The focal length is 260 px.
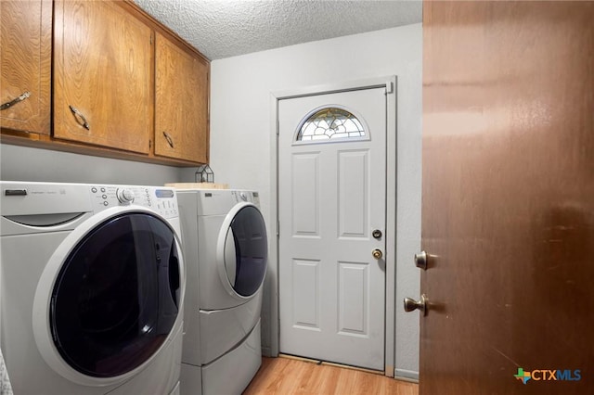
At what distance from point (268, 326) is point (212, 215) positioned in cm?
113

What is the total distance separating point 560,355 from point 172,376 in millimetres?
1325

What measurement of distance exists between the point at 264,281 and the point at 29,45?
5.56 feet

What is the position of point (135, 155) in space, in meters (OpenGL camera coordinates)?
(-0.97, 0.25, -1.58)

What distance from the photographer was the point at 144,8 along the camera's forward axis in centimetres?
155

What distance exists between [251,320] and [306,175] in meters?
1.05

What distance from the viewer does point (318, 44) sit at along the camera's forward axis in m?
1.92

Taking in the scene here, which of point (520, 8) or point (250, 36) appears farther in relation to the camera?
point (250, 36)

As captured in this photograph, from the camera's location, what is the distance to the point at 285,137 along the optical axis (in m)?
2.01

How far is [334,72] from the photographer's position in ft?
6.22

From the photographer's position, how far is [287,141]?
2.00 meters

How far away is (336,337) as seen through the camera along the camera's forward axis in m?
1.89

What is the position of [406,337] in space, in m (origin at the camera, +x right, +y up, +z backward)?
(0.72, -0.92, -1.74)

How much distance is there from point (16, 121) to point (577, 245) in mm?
1581

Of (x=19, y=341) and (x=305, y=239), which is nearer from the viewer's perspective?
(x=19, y=341)

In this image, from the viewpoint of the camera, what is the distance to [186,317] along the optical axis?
138cm

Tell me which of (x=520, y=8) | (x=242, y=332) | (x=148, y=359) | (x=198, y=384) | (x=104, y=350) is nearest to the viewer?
(x=520, y=8)

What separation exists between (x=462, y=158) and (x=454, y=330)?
0.31 metres

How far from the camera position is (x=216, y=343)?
1.39 metres

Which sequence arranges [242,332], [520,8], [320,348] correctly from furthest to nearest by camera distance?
[320,348], [242,332], [520,8]

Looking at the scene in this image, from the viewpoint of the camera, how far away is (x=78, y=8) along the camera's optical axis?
4.03ft

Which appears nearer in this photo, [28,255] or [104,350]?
[28,255]

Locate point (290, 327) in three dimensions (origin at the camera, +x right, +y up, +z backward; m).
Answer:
(-0.05, -0.99, -2.00)
